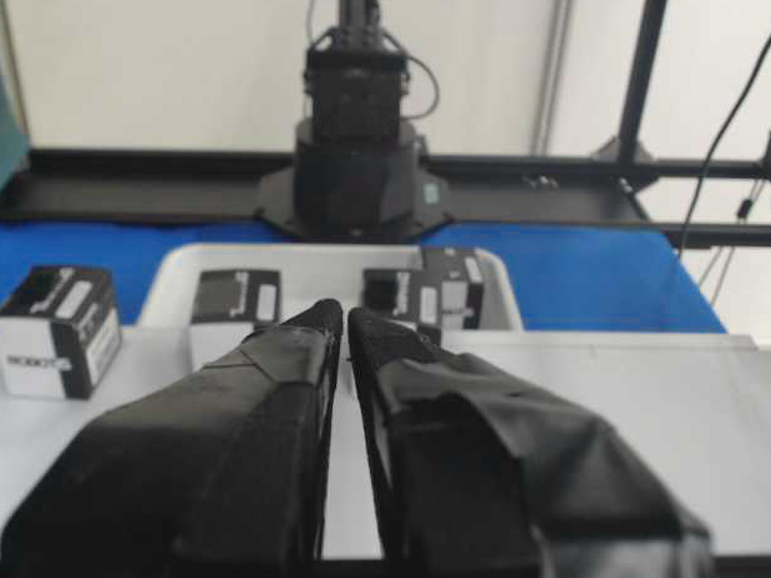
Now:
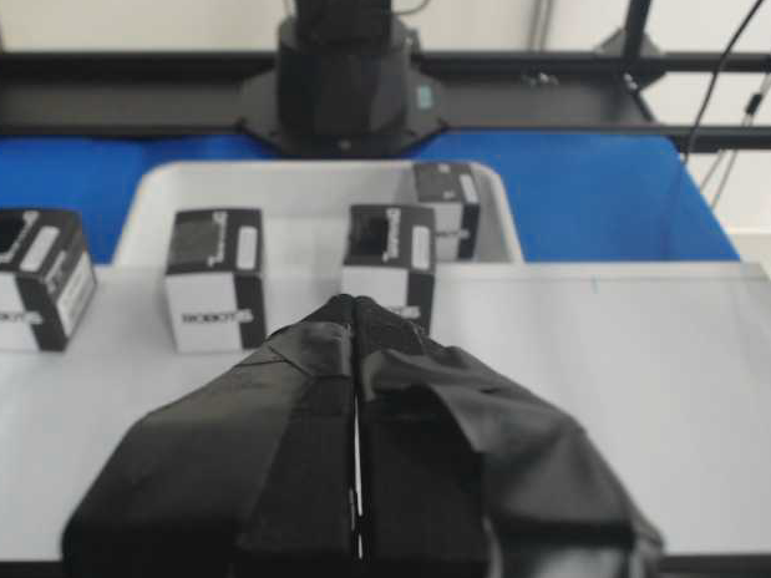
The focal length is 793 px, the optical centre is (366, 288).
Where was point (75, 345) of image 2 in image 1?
[99, 394]
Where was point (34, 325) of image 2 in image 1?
[63, 371]
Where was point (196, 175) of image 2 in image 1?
[215, 255]
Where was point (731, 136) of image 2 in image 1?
[723, 233]
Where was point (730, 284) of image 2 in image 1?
[722, 353]
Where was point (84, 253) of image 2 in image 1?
[113, 309]
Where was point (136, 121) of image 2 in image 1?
[160, 210]
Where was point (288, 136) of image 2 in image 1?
[303, 225]
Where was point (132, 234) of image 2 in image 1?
[154, 305]
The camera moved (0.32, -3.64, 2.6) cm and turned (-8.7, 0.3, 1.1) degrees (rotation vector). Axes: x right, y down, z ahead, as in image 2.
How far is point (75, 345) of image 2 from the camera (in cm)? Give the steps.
Same point in image 1: (99, 394)
Lens distortion: small
With the camera's turn undone = (99, 394) rotated by (8.7, -0.3, -1.1) degrees = (98, 278)
Shift in y = 278 - 345 = -67 px
Pixels from centre = 278 - 288 = -10 px
Depth = (focal length * move down - pixels from centre * move ahead) / shift = (793 * (-3.64) - (-10) * 2.6) / (-67) = (-2886.52 - (-26)) / (-67) = -2860.52 / (-67) = 42.7 cm
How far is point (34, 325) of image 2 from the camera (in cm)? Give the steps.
Same point in image 1: (63, 371)
Lens distortion: small
With the camera's turn undone = (63, 371) rotated by (8.7, -0.3, -1.1) degrees = (60, 256)
Shift in y = 256 - 325 = -69 px
Pixels from centre = 256 - 288 = -32 px
Depth = (focal length * move down - pixels from centre * move ahead) / shift = (793 * (-3.64) - (-32) * 2.6) / (-69) = (-2886.52 - (-83.2)) / (-69) = -2803.32 / (-69) = 40.6 cm
